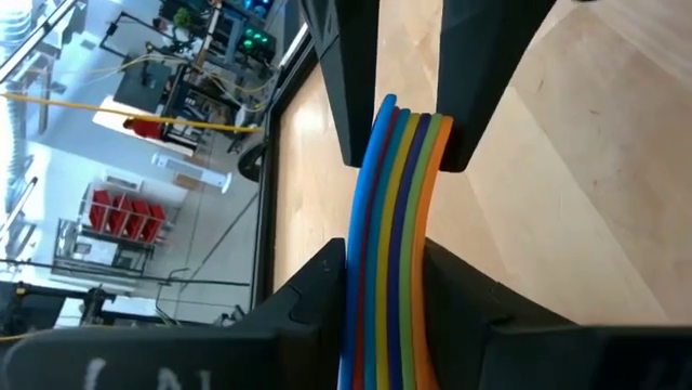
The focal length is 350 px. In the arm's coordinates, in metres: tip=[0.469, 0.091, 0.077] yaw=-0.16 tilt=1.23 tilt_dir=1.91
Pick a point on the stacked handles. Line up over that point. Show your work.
Stacked handles: at (391, 234)
Where the gripper would land: (529, 310)
Error right in the picture ≈ 0.018 m (measured in the arm's xy plane; from this camera angle, the point appears left of the landing spot)
Error up in the picture ≈ -0.003 m
Picture right, in the arm's axes = (cos(yaw), sin(yaw)) = (cos(-0.16), sin(-0.16)) = (0.987, -0.159)
Picture up, in the arm's axes = (-sin(yaw), cos(yaw)) = (0.159, 0.987)
Move = error right * picture right + error up * picture up = 0.018 * (0.987, -0.159) + (-0.003) * (0.159, 0.987) = (0.017, -0.006) m
New position = tip + move = (0.469, 0.091) + (0.017, -0.006) = (0.486, 0.085) m
Length of the move = sqrt(0.017^2 + (-0.006)^2) = 0.018 m
Lined up before moving (within 0.02 m)? 0.018 < 0.02, so yes
